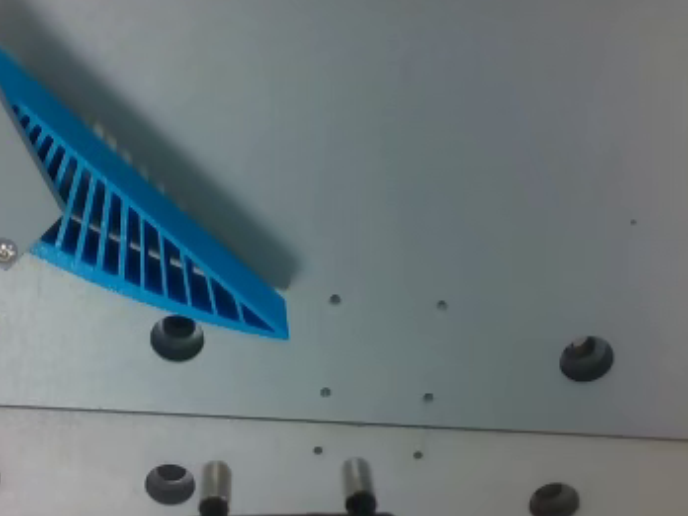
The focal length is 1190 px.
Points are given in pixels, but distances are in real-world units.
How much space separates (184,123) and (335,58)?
0.050 m

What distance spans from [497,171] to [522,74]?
0.104 feet

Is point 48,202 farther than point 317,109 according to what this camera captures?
No

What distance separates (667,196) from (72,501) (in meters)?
0.232

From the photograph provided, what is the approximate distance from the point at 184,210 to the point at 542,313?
12.5 cm

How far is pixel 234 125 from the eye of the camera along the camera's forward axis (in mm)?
373

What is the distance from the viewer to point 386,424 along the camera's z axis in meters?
0.423

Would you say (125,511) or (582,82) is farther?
(125,511)

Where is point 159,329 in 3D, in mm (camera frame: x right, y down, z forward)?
(-63, 24, 403)

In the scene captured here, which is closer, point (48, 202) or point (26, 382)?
point (48, 202)

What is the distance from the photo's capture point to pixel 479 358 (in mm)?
415

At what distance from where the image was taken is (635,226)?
0.398 m

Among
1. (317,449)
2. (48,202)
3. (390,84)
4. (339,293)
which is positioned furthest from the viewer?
(317,449)

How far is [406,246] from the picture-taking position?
1.295 ft

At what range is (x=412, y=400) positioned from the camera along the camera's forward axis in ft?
1.377

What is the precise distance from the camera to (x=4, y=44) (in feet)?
1.170

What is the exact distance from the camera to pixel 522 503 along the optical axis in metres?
0.442

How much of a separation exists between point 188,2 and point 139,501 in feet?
0.600

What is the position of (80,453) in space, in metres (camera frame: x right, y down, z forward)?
(-0.094, 0.070, 0.421)

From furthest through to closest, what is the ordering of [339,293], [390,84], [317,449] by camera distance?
[317,449] > [339,293] > [390,84]

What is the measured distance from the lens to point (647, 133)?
0.384 m

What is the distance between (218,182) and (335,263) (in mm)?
48

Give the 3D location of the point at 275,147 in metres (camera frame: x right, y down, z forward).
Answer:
(-0.021, -0.035, 0.377)
